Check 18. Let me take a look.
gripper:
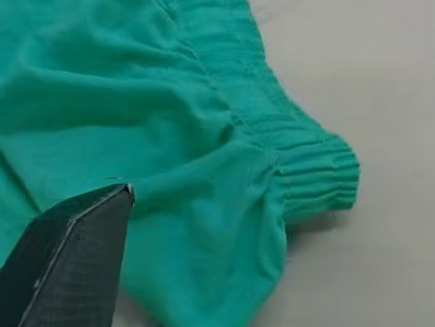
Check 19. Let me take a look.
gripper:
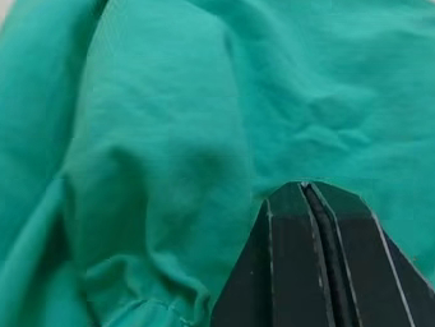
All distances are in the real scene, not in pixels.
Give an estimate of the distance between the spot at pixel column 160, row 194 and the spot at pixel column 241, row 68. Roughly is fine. 2 inches
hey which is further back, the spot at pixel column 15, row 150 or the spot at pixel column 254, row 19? the spot at pixel column 254, row 19
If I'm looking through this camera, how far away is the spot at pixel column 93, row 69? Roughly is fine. 4 inches
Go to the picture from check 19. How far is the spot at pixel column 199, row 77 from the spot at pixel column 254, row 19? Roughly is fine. 1 inch
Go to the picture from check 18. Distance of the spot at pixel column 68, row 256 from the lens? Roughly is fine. 3 inches
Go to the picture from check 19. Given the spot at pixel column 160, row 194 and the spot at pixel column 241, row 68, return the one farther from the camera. the spot at pixel column 241, row 68
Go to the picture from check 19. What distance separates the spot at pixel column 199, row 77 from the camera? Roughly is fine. 4 inches
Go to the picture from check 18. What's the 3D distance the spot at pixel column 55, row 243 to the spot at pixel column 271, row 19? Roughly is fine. 7 inches
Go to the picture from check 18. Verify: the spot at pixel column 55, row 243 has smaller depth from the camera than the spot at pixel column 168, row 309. yes
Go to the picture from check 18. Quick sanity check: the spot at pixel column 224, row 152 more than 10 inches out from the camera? no
